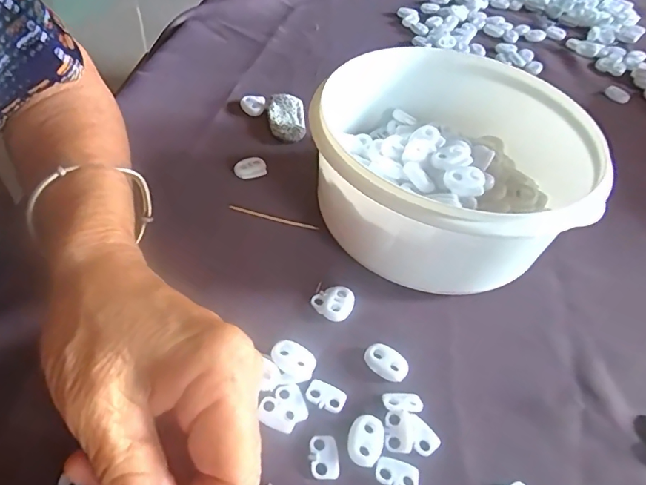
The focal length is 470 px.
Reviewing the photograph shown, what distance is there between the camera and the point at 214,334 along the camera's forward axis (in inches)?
6.23

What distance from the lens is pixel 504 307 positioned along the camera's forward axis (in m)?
0.277

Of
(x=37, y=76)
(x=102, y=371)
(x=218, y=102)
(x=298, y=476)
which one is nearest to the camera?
(x=102, y=371)

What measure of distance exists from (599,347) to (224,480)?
0.220m

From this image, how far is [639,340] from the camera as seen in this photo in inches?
10.70

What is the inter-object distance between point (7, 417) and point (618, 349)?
12.07 inches

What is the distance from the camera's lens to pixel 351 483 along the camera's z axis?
20.4 cm

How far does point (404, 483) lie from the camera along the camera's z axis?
206 mm

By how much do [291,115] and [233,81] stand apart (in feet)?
0.230

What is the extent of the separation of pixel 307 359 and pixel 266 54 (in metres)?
0.318

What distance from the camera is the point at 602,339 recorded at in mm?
270

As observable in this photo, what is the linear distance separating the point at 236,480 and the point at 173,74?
1.149 feet

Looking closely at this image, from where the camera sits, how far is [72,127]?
9.75 inches

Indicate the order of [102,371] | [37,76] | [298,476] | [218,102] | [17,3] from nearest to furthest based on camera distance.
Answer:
[102,371] → [298,476] → [17,3] → [37,76] → [218,102]

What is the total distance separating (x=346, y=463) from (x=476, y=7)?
533 millimetres

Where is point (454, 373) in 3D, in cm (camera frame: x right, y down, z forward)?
(6.7, 6.7, 24.5)

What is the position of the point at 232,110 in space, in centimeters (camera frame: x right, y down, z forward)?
(-7.4, -10.7, 38.1)

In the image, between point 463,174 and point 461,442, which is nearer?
point 461,442

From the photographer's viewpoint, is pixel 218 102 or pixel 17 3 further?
pixel 218 102

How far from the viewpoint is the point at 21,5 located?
22.8 centimetres

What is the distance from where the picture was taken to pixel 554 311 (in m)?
0.280

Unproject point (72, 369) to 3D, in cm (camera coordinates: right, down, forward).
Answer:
(-8.2, 4.1, 15.1)
